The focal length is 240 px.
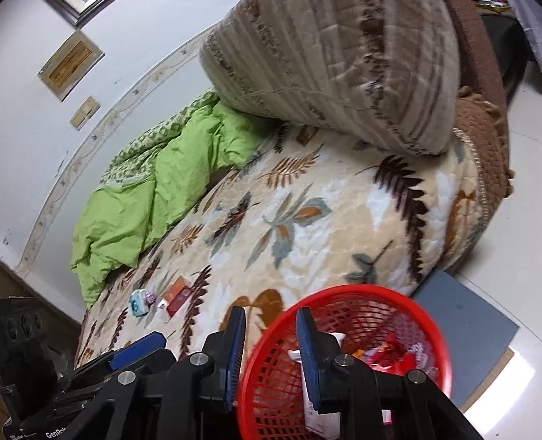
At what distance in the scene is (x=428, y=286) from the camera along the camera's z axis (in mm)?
326

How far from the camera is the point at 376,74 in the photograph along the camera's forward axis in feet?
0.731

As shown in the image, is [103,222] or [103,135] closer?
[103,222]

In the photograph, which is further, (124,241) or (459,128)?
(124,241)

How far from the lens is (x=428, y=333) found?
0.495 ft

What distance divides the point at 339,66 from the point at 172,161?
73.7 cm

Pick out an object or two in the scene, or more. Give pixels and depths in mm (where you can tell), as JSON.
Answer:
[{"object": "grey mat", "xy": [467, 320], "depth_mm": 249}, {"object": "red mesh basket", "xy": [423, 316]}, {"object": "small teal packet", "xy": [139, 302], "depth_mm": 511}]

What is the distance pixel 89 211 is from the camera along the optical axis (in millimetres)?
847

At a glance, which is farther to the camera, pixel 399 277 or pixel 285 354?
pixel 399 277

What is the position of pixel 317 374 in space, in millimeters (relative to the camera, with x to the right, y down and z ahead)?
(16, 52, 69)

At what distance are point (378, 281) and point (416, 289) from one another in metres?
0.124

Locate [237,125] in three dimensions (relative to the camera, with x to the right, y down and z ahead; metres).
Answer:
(-0.110, -0.317, 0.763)

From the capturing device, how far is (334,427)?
0.187 metres

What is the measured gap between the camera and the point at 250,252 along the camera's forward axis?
0.400 metres

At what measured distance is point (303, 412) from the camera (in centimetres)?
22.6

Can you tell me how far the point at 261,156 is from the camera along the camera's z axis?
27.93 inches

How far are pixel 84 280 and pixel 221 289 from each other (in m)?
0.934

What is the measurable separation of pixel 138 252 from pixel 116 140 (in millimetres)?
610
